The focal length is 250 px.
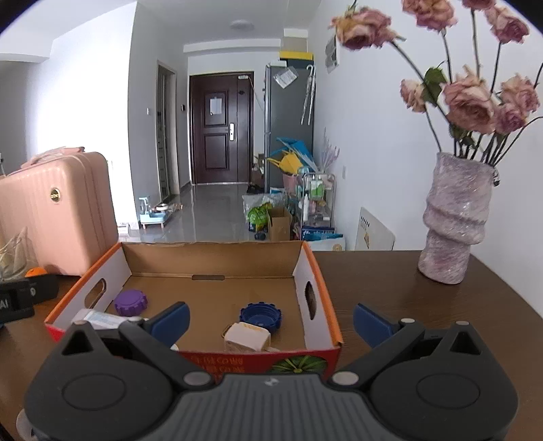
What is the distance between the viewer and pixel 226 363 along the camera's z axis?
0.203 metres

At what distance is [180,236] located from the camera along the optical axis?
2.495 meters

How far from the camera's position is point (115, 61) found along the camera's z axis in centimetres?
171.7

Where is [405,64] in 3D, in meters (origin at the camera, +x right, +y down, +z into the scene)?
(0.551, -0.752, 0.743)

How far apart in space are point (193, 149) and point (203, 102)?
35.81 inches

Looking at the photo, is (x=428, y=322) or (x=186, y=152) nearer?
(x=428, y=322)

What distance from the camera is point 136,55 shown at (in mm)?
1871

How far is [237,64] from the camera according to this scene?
3587 mm

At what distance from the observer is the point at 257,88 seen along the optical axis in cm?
383.1

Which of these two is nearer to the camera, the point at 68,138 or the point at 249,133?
the point at 68,138

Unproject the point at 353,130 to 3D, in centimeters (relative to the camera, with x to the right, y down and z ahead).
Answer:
(52.0, -73.9, 144.7)

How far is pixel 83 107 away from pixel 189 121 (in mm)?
2344

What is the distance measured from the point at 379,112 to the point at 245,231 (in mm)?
1827

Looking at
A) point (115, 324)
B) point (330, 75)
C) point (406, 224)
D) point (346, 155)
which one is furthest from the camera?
point (330, 75)

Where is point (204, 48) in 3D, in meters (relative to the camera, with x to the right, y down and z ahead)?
(-1.163, -3.353, 3.212)

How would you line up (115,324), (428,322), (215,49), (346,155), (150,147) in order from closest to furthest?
1. (115,324)
2. (428,322)
3. (346,155)
4. (150,147)
5. (215,49)

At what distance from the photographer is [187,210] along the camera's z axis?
3.219 metres

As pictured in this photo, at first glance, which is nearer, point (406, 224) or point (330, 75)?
point (406, 224)

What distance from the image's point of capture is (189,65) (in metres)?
3.518

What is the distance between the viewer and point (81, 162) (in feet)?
1.095

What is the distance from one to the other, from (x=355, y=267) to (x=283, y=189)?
2396 mm

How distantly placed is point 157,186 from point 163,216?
72.5 centimetres

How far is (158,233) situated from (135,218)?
13.25 inches
